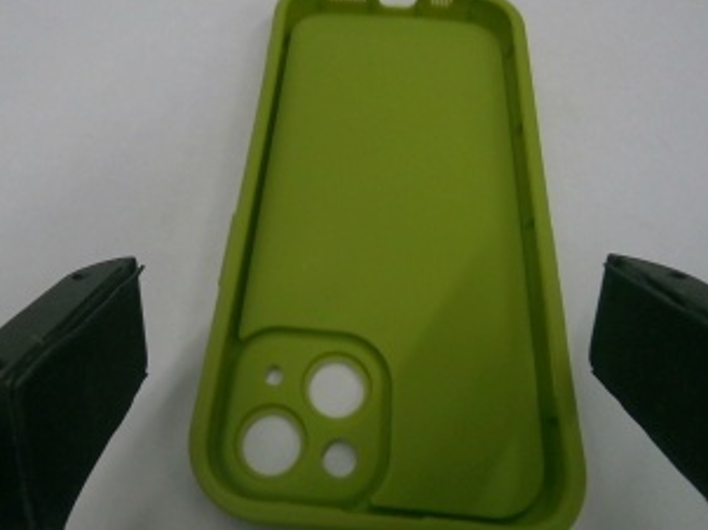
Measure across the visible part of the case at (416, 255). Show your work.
Physical size ≈ 8.0 cm
Endpoints: (226, 255), (554, 255)
Size in the image = 554 - 226 = 328 px
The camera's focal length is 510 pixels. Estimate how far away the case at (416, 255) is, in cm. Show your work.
Distance from the camera = focal length · physical size / size in the image = 510 · 8.0 / 328 = 12.4 cm
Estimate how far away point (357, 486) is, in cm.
10.6
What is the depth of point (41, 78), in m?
0.158
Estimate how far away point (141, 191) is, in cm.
13.9
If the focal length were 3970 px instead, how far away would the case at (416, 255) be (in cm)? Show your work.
Distance from the camera = focal length · physical size / size in the image = 3970 · 8.0 / 328 = 96.8 cm
